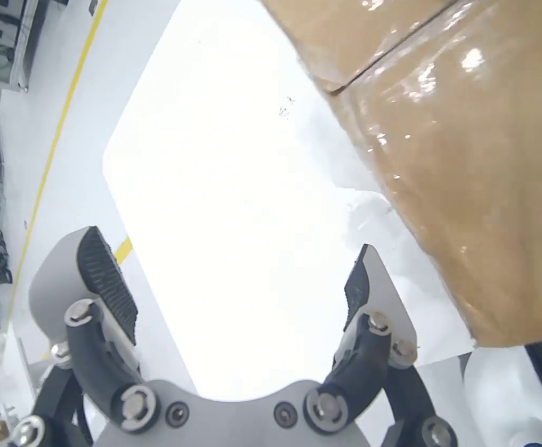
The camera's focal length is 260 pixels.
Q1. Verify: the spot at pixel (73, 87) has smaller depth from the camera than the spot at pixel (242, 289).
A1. no

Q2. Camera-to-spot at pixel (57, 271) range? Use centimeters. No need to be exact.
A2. 8 centimeters

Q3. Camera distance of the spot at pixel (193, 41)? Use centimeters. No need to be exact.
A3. 38 centimeters

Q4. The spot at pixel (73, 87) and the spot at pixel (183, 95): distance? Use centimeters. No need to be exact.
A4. 222 centimeters

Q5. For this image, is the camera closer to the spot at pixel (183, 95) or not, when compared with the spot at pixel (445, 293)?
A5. no

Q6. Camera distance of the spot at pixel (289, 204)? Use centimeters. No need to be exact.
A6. 32 centimeters

